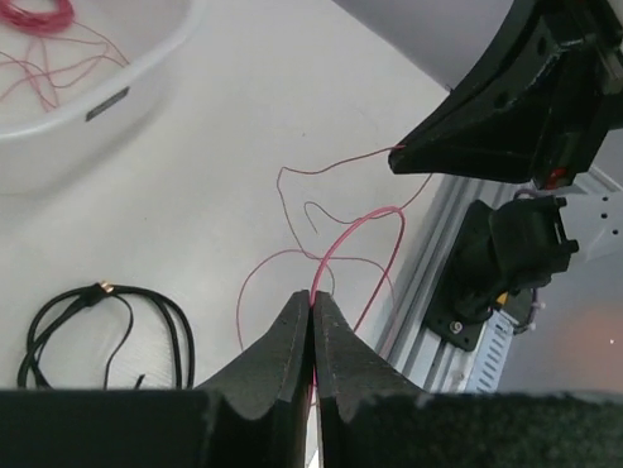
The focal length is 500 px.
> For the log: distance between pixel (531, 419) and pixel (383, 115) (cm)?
About 65.2 cm.
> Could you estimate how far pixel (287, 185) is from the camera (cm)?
About 56.2 cm.
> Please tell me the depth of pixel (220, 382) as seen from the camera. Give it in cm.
About 8.1 cm.
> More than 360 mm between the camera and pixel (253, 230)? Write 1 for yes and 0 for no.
1
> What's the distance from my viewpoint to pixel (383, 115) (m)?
About 0.657 m.
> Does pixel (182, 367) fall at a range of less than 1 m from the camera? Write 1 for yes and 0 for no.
1
